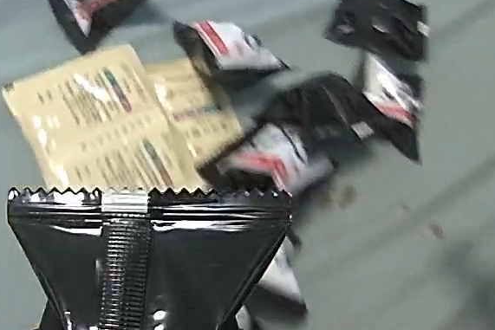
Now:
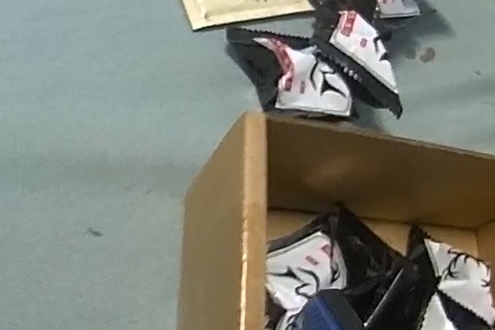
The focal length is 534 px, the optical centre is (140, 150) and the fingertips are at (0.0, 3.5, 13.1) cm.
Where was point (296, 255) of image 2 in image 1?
out of view
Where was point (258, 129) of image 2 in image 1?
out of view
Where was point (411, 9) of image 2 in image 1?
[319, 168]
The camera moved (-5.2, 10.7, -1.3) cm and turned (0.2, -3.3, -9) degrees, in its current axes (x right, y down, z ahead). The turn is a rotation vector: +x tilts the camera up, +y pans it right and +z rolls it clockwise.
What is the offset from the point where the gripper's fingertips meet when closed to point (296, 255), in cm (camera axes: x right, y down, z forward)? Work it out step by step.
Same point in image 1: out of view, so can't triangulate
Estimated depth ≈ 19.6 cm
Right of the camera ≈ 6.0 cm
Down from the camera ≈ 4.0 cm
Offset = (right, down, depth) − fingertips = (6.0, 4.0, 19.6) − (0.0, 3.5, 13.1) = (6.0, 0.5, 6.5) cm
Between the fingers? no
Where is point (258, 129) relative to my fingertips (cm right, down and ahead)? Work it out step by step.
Same point in image 1: out of view, so can't triangulate
Estimated depth ≈ 16.3 cm
Right of the camera = (x − centre x) × depth / focal length = (258 − 140) × 16.3 / 534 = 3.6 cm
Down from the camera = (y − centre y) × depth / focal length = (129 − 150) × 16.3 / 534 = -0.6 cm
Offset = (right, down, depth) − fingertips = (3.6, -0.6, 16.3) − (0.0, 3.5, 13.1) = (3.6, -4.1, 3.2) cm
Between the fingers? no
